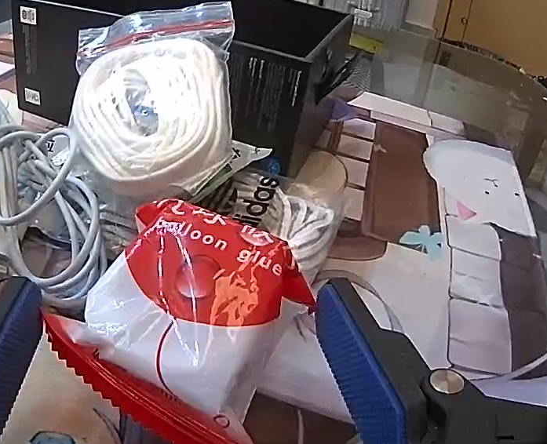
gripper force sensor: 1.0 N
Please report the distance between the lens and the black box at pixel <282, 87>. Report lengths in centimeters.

20.3 cm

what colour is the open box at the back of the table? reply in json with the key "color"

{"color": "black"}

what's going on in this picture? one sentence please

a gripper is reaching toward a plastic packet on a cluttered table with a printed cover, with coiled cords and an open box behind it.

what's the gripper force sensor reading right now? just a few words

it reads 1.0 N

